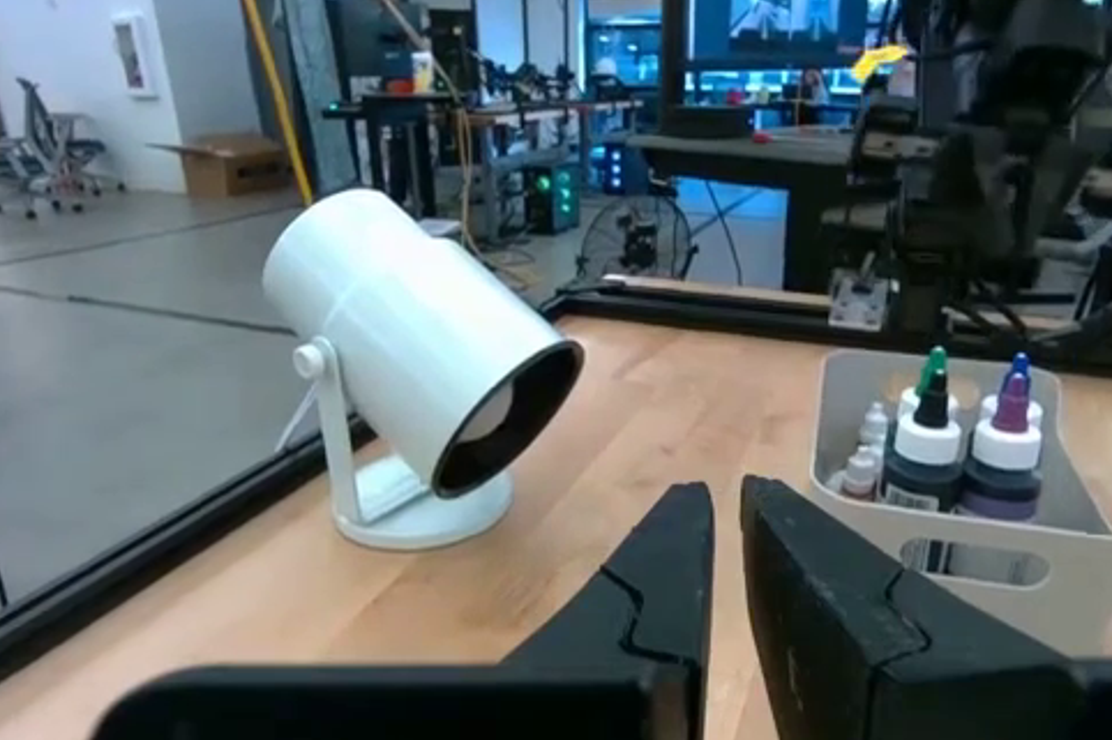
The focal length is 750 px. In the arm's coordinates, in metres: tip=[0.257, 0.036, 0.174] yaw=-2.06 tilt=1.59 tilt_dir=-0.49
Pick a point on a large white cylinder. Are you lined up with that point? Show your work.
Large white cylinder: at (427, 372)
Where the gripper would land if lowered straight down: below the image
Offset right in the image ≈ -0.117 m
Offset up in the image ≈ 0.247 m
Image right, in the arm's axes = (cos(yaw), sin(yaw)) = (cos(-2.06), sin(-2.06)) = (-0.470, -0.883)
Image up, in the arm's axes = (-sin(yaw), cos(yaw)) = (0.883, -0.470)
Move = offset right × image right + offset up × image up = -0.117 × (-0.470, -0.883) + 0.247 × (0.883, -0.470) = (0.273, -0.013) m
Target = tip + move = (0.257, 0.036) + (0.273, -0.013) = (0.530, 0.023) m
Distance to move = √(0.273² + (-0.013)²) = 0.273 m
Lined up (within 0.02 m)? 0.273 ≥ 0.02, so no
